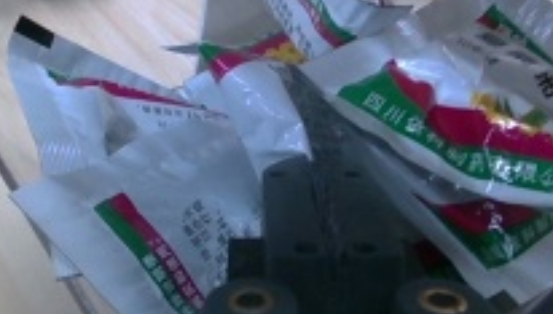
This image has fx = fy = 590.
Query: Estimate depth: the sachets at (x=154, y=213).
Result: Around 108 millimeters.
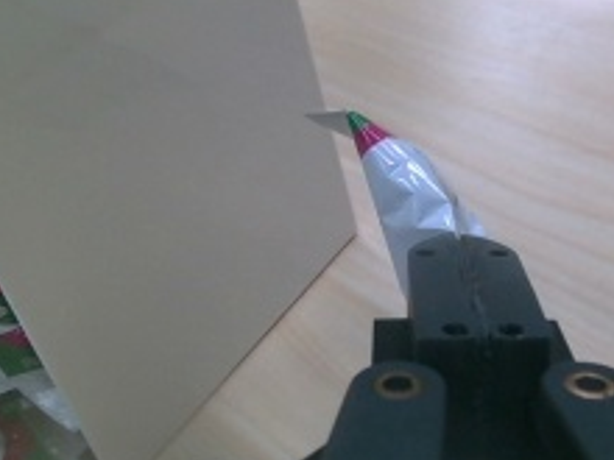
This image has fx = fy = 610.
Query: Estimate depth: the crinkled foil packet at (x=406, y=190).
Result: Around 138 millimeters.
